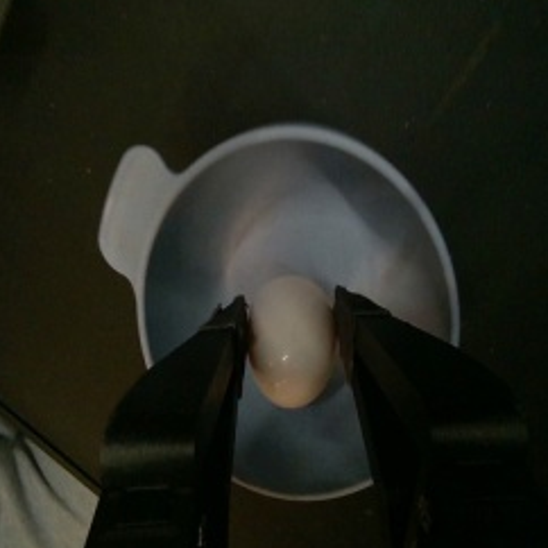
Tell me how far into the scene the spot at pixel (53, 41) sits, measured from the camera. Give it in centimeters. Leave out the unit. 16.2
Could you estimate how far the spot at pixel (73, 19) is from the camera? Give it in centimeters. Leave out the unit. 15.8
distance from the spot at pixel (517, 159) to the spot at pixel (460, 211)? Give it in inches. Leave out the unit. 1.0
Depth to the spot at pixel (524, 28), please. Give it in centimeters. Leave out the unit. 13.6
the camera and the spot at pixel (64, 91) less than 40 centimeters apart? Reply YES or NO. YES.
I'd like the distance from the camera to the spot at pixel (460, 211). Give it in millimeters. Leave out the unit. 157
